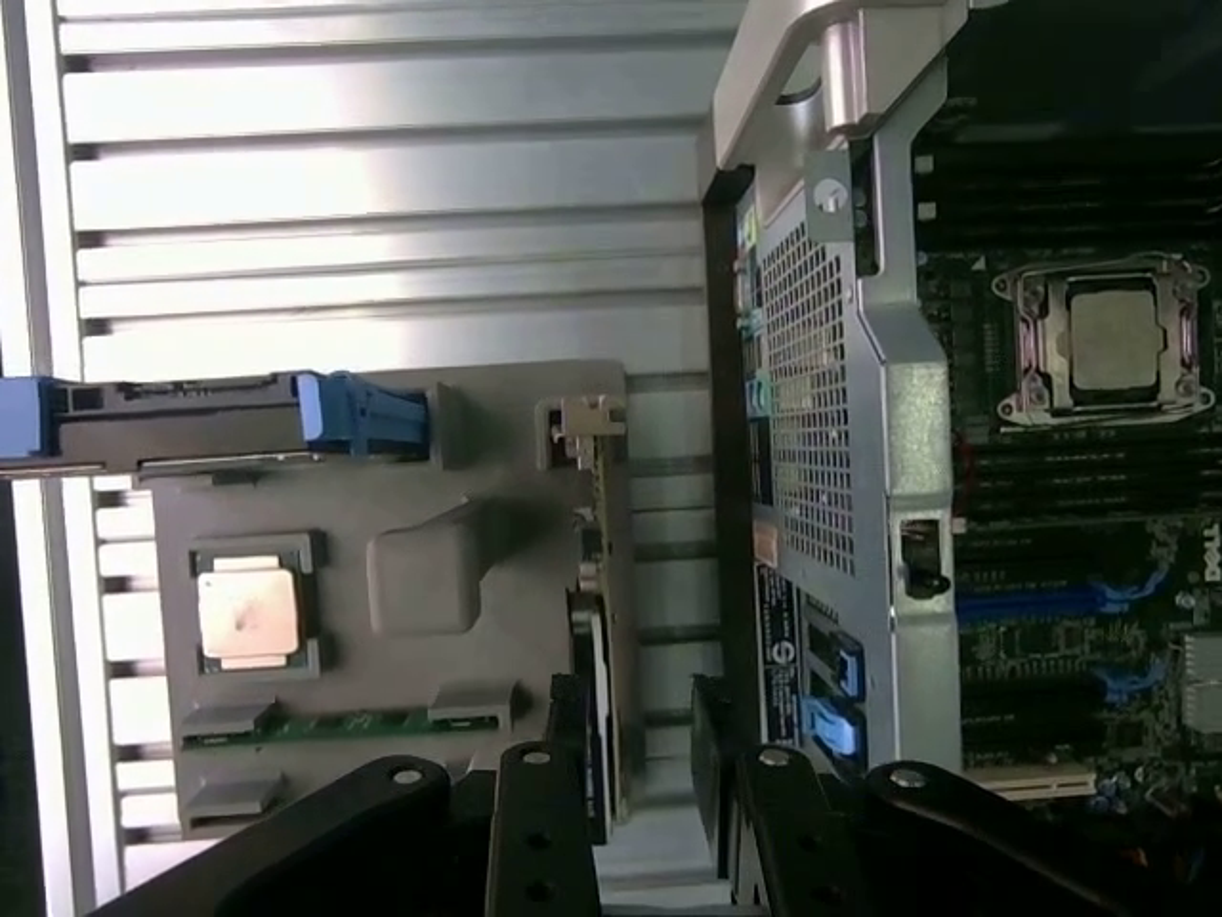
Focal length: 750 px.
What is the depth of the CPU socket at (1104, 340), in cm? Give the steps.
Real span ≈ 8.3 cm
Edges: (1017, 345), (1196, 336)
Span in pixels = √((1196 - 1017)² + (345 - 336)²) = 179 px
Distance from the camera = focal length · real span / span in pixels = 750 · 8.3 / 179 = 34.8 cm
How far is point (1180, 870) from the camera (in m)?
0.314
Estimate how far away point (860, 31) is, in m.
0.186
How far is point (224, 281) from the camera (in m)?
0.348
